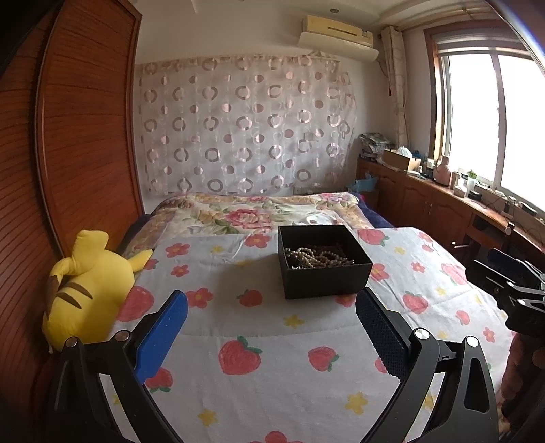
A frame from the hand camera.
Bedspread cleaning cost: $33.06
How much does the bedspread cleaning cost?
The bedspread cleaning costs $33.06.
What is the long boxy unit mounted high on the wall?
It is a wall-mounted air conditioner.
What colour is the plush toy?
Yellow with brown stripes
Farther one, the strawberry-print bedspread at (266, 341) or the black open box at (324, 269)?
The farther one is the black open box.
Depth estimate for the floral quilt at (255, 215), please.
Close to 123.9 centimeters.
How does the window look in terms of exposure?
The window is overexposed and looks almost pure white.
